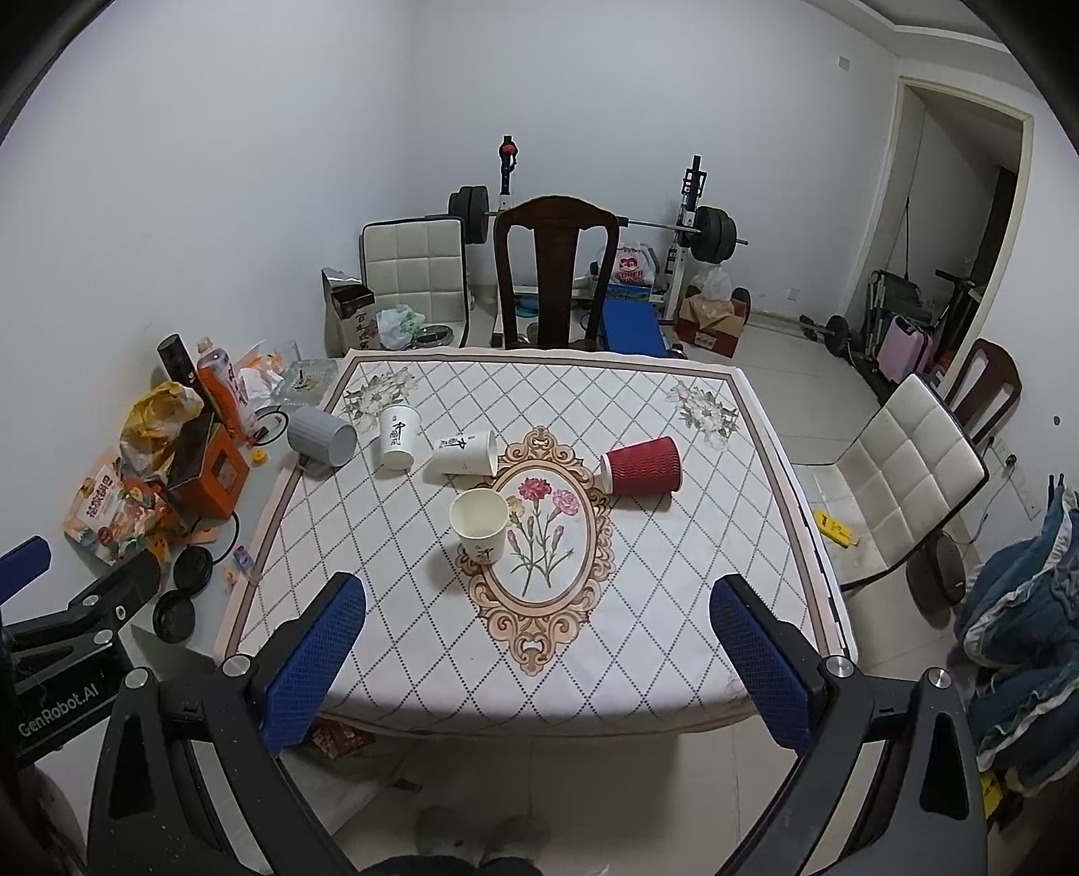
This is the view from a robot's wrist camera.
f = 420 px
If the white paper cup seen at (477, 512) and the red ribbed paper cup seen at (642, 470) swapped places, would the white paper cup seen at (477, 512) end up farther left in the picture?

no

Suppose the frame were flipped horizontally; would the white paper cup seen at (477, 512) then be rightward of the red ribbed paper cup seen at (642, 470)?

yes

